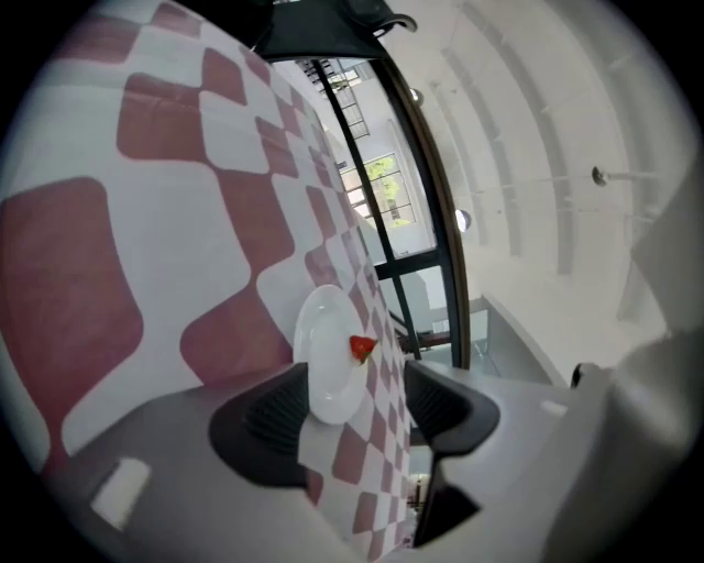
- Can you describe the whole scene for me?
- A gripper with two dark fingertips reaches toward a white plate holding a small red item with a bit of green. The plate rests on a cloth with a reddish and white checkered pattern. Behind it are dark-framed glass panels, a bright window and a pale ceiling with long ridges.
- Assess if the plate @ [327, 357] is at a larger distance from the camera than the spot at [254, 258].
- yep
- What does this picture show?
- It shows a wide-angle view from a gripper facing a white plate with a small red and green item on a checkered cloth, in a bright indoor space.
